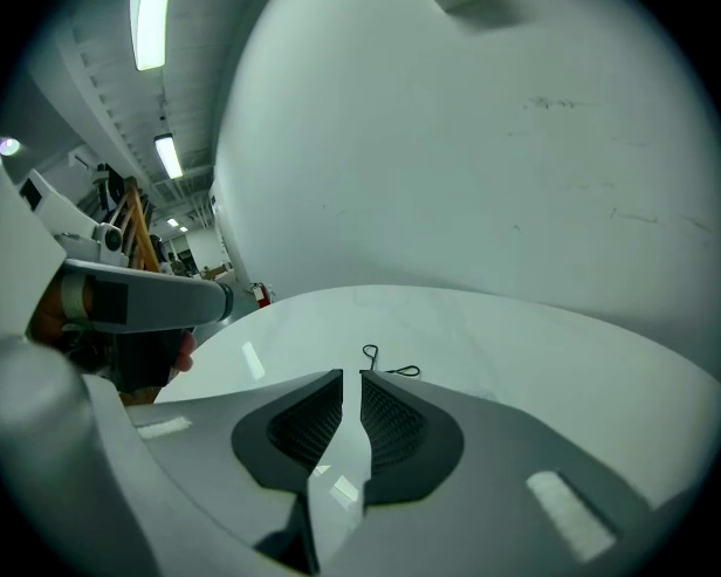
Question: Depth to pixel (421, 146), please. (in centimetres) A rough figure will do.
Answer: 26 cm

Question: What's the z-distance of pixel (246, 198) from the camera, in centimetres? A rough figure will do.
Answer: 110 cm

Question: Which is farther from the spot the photo was taken from, pixel (323, 134) or pixel (203, 225)?
Answer: pixel (203, 225)

Question: Tell me the distance from the viewpoint to pixel (246, 205). (in centimetres) A rough figure will do.
Answer: 116 cm

Question: In this picture, how far from the camera is pixel (397, 192), in centimetres? A rough figure will do.
Answer: 34 cm

Question: Please estimate how far pixel (265, 240) lies from pixel (246, 205). (in centimetres) A rough figure will do.
Answer: 41 cm

Question: How far from the camera would you say pixel (265, 240) is, in centimetres? A rough figure will do.
Answer: 110 cm

Question: Measure how far pixel (246, 198) and pixel (203, 225) are from each other. (in centimetres) A rough figure will do.
Answer: 435 cm

